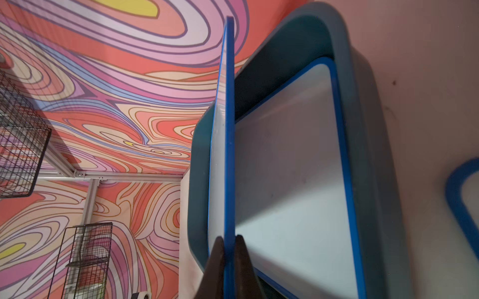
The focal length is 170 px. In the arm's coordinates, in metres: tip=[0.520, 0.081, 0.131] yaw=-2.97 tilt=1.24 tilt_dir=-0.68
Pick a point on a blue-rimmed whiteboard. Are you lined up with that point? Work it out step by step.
Blue-rimmed whiteboard: pixel (229, 129)
Spot straight below the gripper: (354, 234)
Offset right in the picture ≈ 0.013 m (measured parallel to the ground, though from here the point appears left of the landing spot)
Offset up in the picture ≈ 0.059 m
Picture right, in the arm's axes = (cos(yaw), sin(yaw)) = (cos(-2.97), sin(-2.97)) = (-0.985, -0.171)
Picture up, in the arm's axes = (-sin(yaw), cos(yaw)) = (0.171, -0.985)
Move = offset right × picture right + offset up × picture up = 0.013 × (-0.985, -0.171) + 0.059 × (0.171, -0.985) = (-0.003, -0.060) m
Goal = tip + move = (0.520, 0.081) + (-0.003, -0.060) = (0.517, 0.021) m
Distance to move = √((-0.003)² + (-0.060)²) = 0.060 m
Lined up (within 0.02 m)? 0.060 ≥ 0.02, so no
